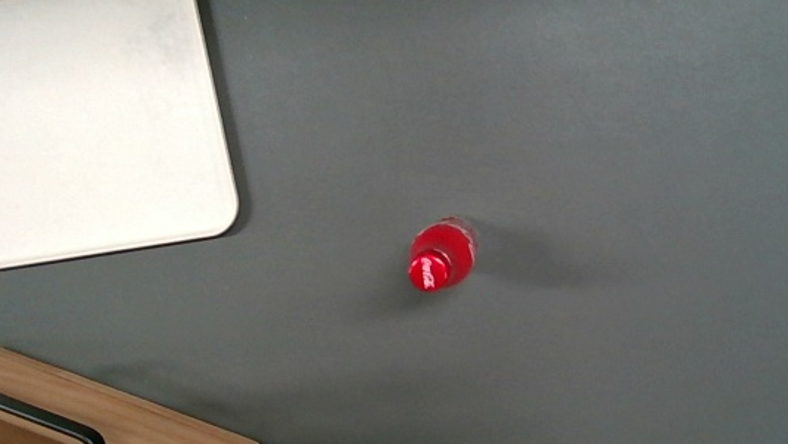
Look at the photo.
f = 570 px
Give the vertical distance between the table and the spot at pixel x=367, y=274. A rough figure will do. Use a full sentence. The spot at pixel x=367, y=274 is 0 centimetres above the table.
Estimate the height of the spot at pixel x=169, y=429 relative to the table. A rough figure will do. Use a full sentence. Measured up from the table, the spot at pixel x=169, y=429 is at 3 centimetres.
